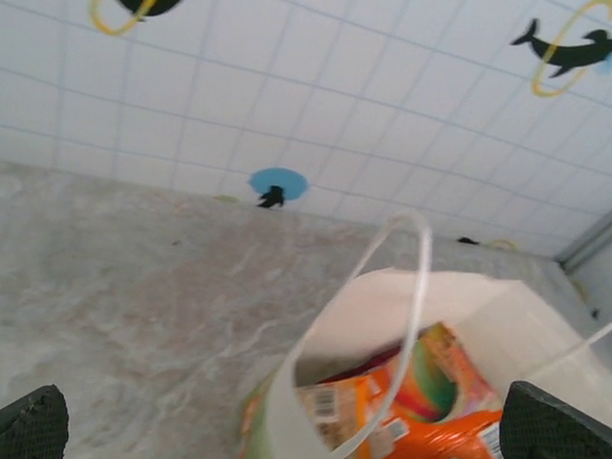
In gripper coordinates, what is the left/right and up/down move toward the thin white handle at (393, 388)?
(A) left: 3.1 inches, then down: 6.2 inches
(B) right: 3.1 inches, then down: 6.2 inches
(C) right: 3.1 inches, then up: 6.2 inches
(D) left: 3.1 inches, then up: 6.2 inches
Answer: B
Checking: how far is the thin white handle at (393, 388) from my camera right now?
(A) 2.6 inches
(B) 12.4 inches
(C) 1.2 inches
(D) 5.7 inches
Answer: B
